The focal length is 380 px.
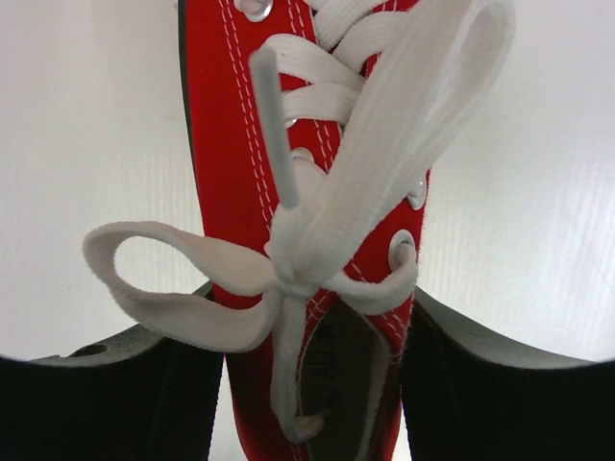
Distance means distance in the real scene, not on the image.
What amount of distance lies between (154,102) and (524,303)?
10.73 inches

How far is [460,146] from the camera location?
230 millimetres

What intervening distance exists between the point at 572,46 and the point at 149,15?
24.9 centimetres

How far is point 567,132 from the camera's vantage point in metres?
0.224

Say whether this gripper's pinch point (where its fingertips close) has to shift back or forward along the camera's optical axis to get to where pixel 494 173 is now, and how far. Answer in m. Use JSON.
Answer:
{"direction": "forward", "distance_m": 0.082}

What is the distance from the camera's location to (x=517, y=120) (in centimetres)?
22.5

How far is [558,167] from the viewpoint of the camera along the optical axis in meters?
0.229

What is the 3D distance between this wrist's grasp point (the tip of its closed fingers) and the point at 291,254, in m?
0.073

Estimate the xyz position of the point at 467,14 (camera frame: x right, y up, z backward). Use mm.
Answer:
(28, 39, -67)

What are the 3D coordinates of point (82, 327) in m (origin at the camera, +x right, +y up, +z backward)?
(-0.168, -0.070, -0.272)

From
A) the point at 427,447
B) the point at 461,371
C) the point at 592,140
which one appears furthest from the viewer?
the point at 592,140

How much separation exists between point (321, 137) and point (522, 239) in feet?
0.668

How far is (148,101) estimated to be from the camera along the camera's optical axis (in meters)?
0.236

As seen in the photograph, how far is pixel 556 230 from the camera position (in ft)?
0.776

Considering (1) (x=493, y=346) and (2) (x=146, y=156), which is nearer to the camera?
(1) (x=493, y=346)

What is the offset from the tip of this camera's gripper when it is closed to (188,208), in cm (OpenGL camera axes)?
(-8.0, 3.4, -9.9)

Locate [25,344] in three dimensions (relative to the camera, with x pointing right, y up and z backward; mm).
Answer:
(-214, -84, -277)

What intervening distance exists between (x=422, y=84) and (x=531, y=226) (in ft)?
0.680

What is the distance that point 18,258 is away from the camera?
10.38 inches

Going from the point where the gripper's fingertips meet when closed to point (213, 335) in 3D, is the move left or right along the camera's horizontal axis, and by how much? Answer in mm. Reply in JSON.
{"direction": "left", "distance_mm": 21}

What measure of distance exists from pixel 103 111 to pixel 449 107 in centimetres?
23.5

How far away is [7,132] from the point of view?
245 mm

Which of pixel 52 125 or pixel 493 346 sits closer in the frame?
pixel 493 346

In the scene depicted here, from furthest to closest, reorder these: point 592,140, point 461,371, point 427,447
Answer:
1. point 592,140
2. point 427,447
3. point 461,371

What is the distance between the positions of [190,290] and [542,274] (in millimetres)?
235

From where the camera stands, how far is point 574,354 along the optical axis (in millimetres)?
253

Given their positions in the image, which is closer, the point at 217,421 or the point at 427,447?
the point at 427,447
